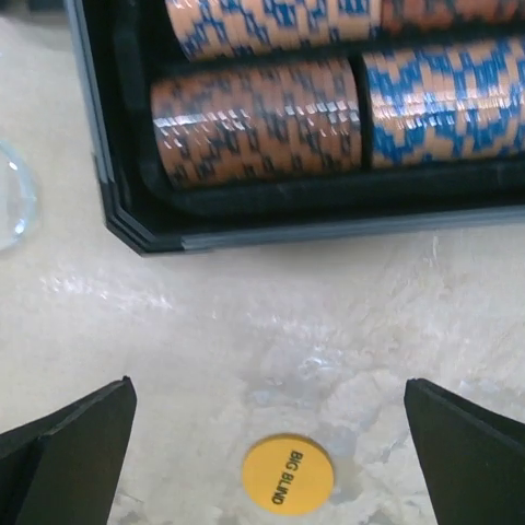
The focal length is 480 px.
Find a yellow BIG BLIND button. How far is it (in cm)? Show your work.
Pixel: (287, 464)
Edges: (243, 475), (334, 475)
Apparent size = 334 - 243 = 91 px
Actual size ≈ 4.7 cm
Depth = focal length · actual size / apparent size = 480 · 4.7 / 91 = 24.8 cm
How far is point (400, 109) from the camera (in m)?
0.154
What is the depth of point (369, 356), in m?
0.227
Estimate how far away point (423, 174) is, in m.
0.168
